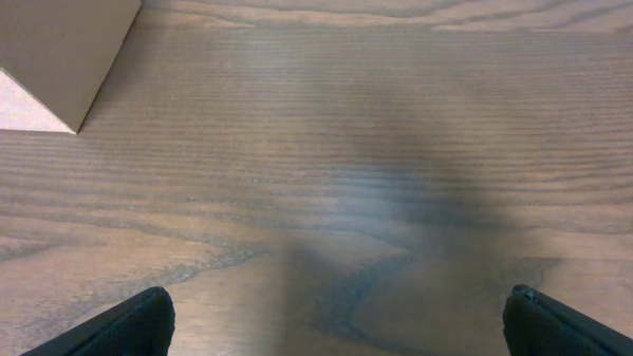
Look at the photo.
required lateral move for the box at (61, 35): left
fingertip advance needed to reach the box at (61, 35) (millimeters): 149
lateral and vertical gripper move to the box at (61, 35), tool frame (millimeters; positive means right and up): [-164, 70]
